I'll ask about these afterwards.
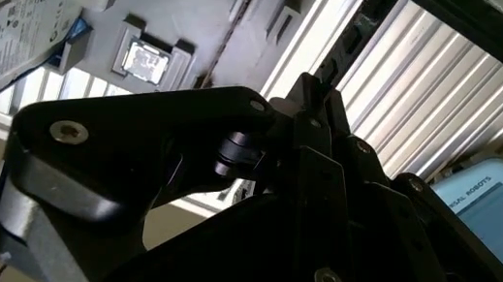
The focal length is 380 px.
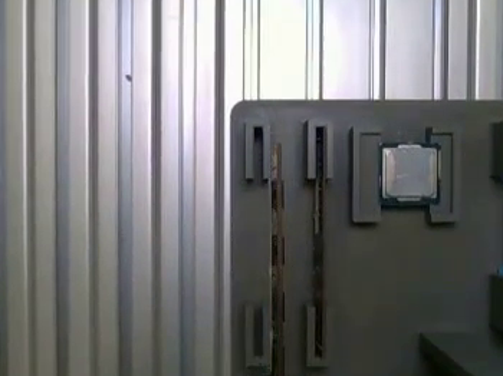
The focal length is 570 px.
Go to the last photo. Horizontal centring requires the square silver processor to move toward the left.
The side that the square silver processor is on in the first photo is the left.
